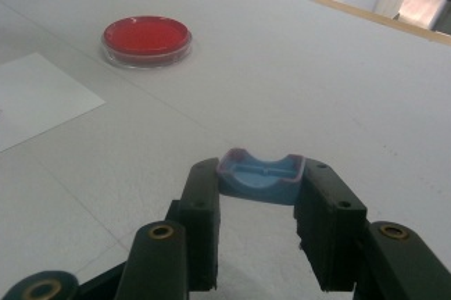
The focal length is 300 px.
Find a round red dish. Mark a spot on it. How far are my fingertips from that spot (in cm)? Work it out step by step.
Where the fingertips would meet: pixel (255, 183), depth ≈ 11.2 cm
Round red dish: pixel (146, 40), depth ≈ 26.5 cm
Forward = object depth - fingertip depth = 26.5 - 11.2 = 15.3 cm
Right of the fingertips ≈ -8.4 cm
Down from the fingertips ≈ -11.7 cm
Straight-line distance = √(forward² + right² + down²) = √(15.3² + (-8.4)² + (-11.7)²) = 21.0 cm
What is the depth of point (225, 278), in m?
0.137
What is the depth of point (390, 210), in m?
0.171
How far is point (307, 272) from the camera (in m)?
0.142
